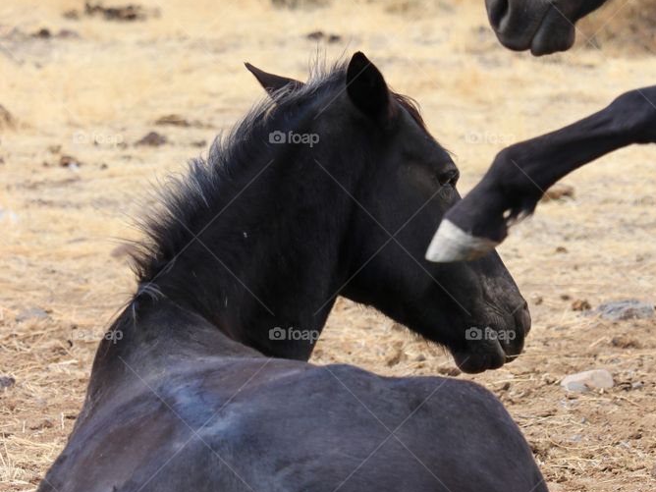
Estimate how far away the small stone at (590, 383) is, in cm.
1345.3
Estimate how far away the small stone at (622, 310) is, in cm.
1529.7
